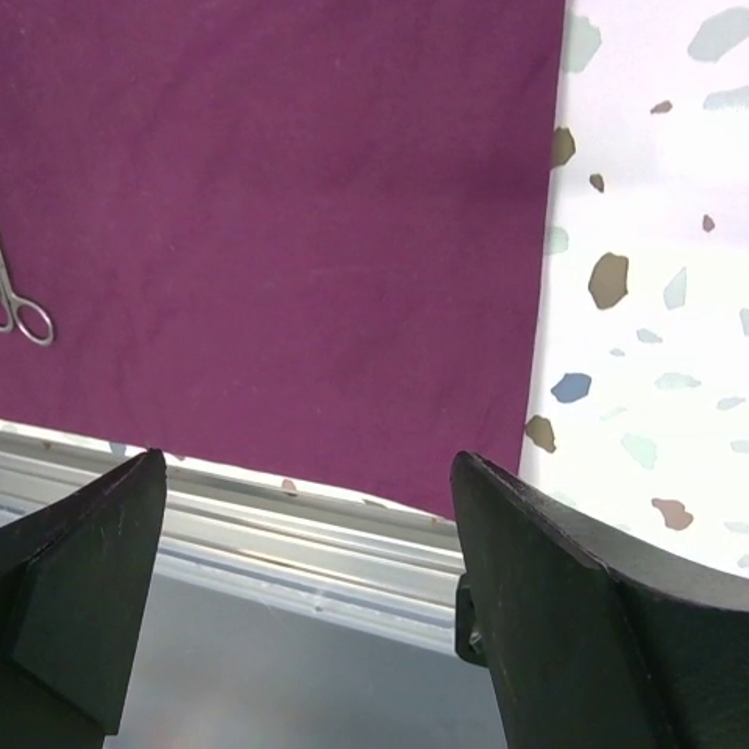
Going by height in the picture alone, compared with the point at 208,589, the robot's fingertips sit higher.
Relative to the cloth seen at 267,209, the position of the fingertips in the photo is lower.
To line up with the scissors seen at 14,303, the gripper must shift left.
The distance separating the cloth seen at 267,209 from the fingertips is 12 centimetres.
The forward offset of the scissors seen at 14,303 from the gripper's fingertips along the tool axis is 15 centimetres.
